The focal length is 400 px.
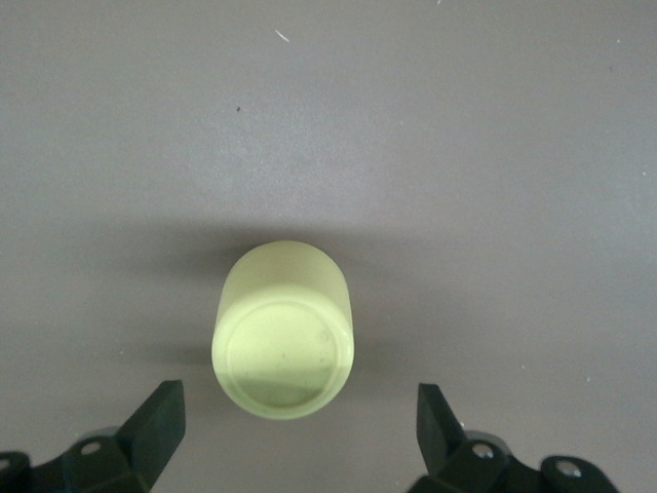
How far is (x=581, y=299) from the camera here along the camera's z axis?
25.7 centimetres

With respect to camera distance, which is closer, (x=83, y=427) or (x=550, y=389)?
(x=83, y=427)

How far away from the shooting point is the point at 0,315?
0.222 m

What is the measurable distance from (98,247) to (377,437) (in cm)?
20.4

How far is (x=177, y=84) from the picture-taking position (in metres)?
0.219

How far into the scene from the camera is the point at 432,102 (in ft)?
0.768

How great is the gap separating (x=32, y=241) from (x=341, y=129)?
0.185 metres

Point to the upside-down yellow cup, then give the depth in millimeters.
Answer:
(284, 329), 154 millimeters

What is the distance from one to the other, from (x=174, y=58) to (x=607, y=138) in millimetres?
264

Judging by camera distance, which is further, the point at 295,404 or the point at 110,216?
the point at 110,216

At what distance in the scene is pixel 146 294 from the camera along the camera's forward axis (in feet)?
0.751

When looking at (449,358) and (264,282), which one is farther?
(449,358)

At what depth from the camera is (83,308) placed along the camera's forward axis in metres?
0.226

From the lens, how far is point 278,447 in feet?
0.809

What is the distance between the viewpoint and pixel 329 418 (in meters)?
0.248

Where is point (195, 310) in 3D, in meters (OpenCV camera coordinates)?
(-0.080, 0.037, 0.233)

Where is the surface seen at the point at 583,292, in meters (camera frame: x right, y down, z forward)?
(0.164, 0.029, 0.256)

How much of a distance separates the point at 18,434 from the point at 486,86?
34.3 cm
